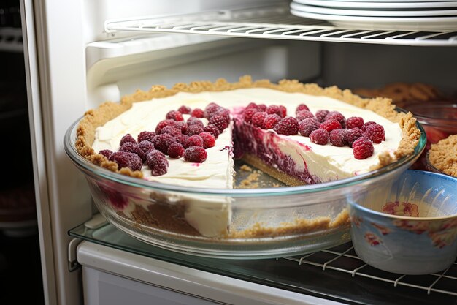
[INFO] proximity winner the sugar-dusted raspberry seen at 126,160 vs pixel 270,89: The sugar-dusted raspberry seen at 126,160
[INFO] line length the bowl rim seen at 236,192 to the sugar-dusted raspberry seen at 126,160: 11 cm
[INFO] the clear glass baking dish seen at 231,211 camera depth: 59 cm
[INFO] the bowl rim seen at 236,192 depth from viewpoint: 58 cm
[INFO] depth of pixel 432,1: 63 cm
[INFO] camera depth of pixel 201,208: 59 cm
